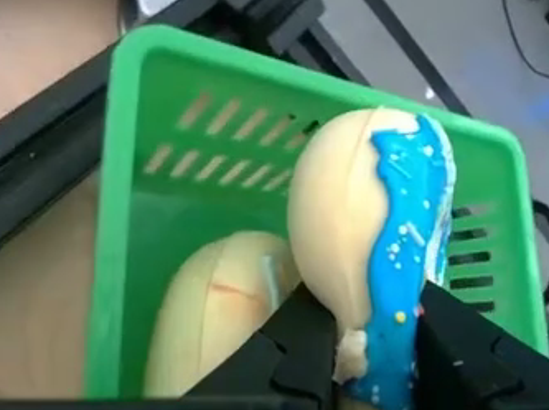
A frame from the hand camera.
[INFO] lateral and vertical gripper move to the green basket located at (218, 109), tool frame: left: 3.0 cm, up: 3.1 cm
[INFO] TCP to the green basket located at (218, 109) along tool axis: 2.2 cm
